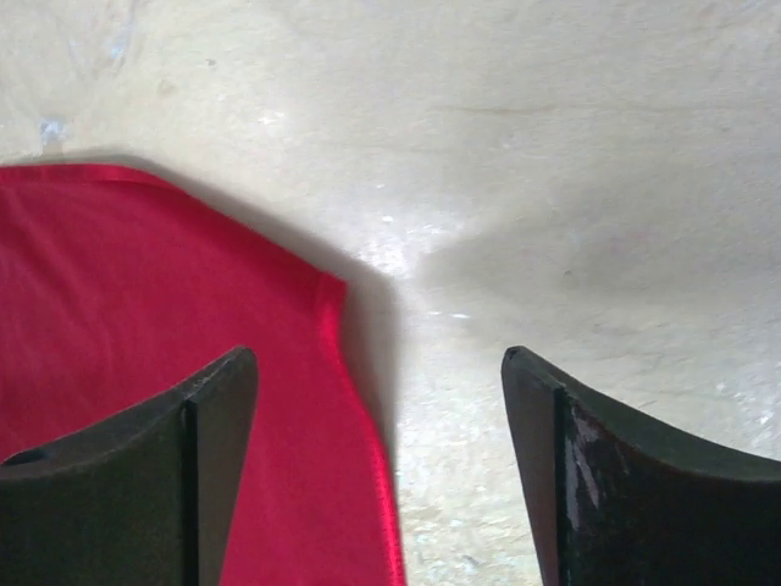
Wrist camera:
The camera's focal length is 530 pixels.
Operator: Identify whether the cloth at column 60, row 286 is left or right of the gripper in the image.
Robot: Left
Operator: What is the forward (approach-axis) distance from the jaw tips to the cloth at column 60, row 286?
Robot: ~10.7 centimetres
